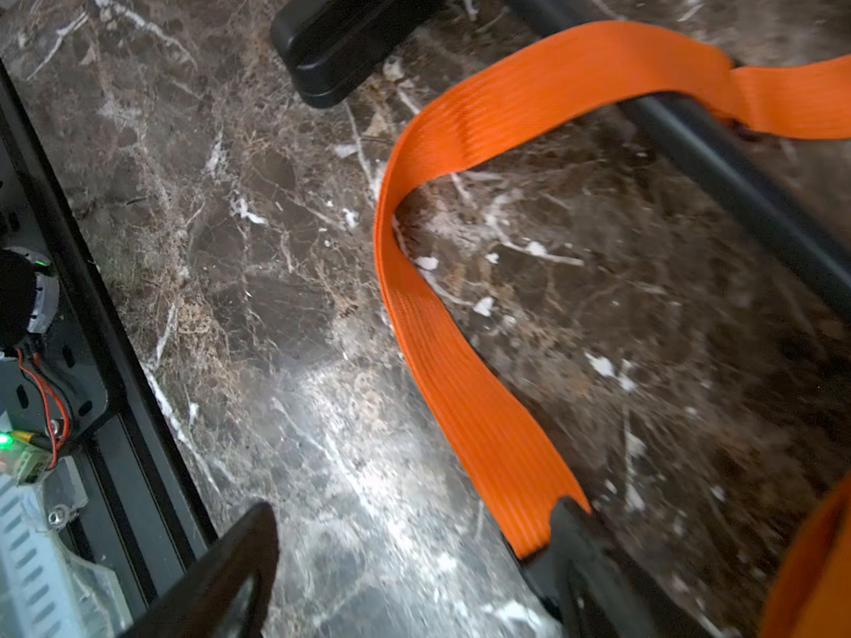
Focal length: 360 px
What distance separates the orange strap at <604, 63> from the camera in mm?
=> 157 millimeters
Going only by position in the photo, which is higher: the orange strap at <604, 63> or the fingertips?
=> the orange strap at <604, 63>
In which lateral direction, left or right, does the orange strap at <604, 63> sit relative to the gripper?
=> right
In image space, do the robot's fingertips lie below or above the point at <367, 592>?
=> above
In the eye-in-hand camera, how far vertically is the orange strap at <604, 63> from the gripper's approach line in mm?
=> 111 millimeters up
